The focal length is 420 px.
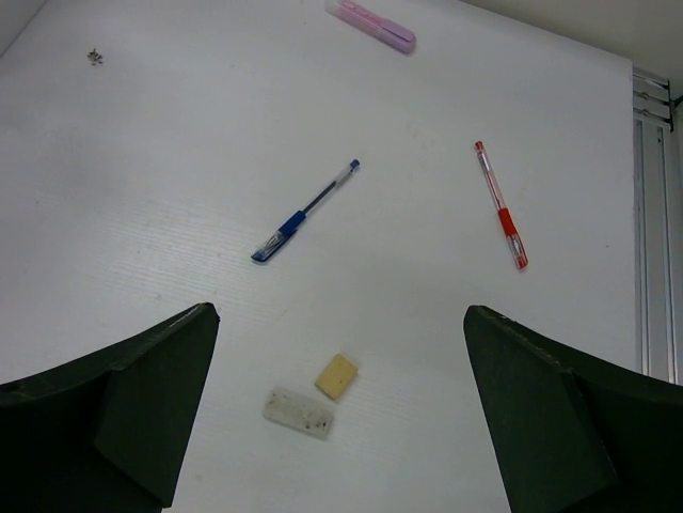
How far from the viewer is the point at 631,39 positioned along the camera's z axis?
54.2 cm

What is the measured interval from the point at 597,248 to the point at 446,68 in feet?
0.872

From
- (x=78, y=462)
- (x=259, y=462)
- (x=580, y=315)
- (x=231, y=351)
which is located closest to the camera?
(x=78, y=462)

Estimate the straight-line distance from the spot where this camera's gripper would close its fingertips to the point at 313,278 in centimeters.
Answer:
23.9

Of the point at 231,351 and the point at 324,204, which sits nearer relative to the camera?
the point at 231,351

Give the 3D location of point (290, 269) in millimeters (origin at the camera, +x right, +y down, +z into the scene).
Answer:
(-43, 14, 387)

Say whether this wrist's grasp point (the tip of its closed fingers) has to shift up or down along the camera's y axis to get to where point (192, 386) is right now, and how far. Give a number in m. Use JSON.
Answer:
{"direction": "down", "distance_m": 0.019}

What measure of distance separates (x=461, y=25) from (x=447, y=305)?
36.6 centimetres

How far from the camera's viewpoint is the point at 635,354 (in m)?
0.412

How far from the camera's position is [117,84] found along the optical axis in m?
0.426

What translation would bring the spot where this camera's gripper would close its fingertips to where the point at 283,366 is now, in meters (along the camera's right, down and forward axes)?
(-0.046, 0.073, 0.207)

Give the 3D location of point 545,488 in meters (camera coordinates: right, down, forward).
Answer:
(0.045, 0.051, 0.090)

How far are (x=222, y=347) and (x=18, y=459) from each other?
30.2cm

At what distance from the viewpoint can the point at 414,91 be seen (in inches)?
18.88

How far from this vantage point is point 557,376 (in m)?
0.084

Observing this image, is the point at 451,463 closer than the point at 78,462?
No

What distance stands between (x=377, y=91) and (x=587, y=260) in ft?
0.953

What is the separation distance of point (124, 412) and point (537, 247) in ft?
1.410

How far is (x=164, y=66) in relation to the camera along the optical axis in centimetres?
44.2

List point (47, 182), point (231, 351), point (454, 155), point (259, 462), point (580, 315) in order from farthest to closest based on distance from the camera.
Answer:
point (454, 155) → point (580, 315) → point (47, 182) → point (231, 351) → point (259, 462)

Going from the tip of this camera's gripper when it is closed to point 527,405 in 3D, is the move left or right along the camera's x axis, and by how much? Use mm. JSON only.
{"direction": "right", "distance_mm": 45}

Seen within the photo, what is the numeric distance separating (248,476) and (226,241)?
19.7 centimetres

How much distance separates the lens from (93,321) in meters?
0.346

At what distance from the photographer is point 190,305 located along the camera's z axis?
36.2cm

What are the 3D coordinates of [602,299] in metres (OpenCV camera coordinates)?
(0.270, 0.046, 0.425)

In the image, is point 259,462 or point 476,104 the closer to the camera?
point 259,462

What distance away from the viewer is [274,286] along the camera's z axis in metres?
0.379
